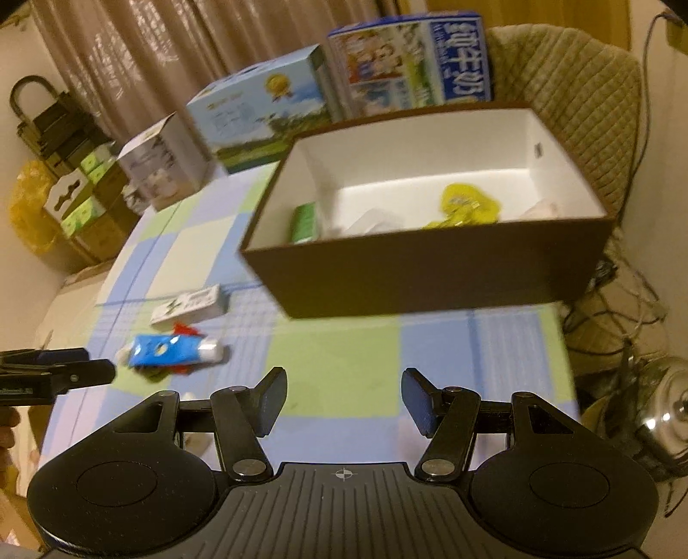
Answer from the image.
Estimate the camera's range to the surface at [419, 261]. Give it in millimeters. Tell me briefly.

265 millimeters.

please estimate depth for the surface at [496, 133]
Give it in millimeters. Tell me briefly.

Roughly 374 millimeters from the viewpoint.

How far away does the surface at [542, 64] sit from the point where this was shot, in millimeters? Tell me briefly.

About 424 millimeters.

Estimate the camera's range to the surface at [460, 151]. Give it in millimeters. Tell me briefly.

Maybe 411 millimeters.

